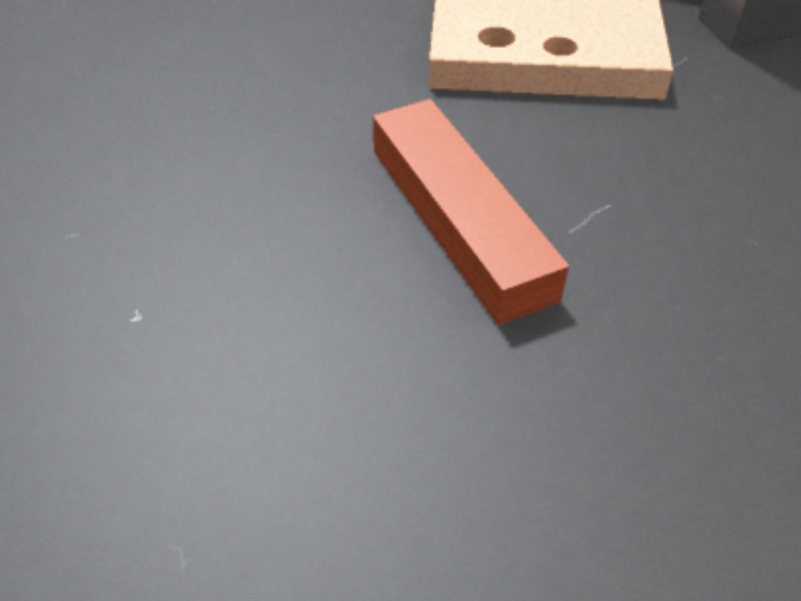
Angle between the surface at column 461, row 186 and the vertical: 90 deg
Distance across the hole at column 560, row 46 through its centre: 1.3 cm
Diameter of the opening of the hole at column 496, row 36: 1.4 cm
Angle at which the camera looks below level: 49 deg
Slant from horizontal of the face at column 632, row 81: 90 deg
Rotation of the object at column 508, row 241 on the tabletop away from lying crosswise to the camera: 64 deg
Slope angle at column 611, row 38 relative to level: 0 deg
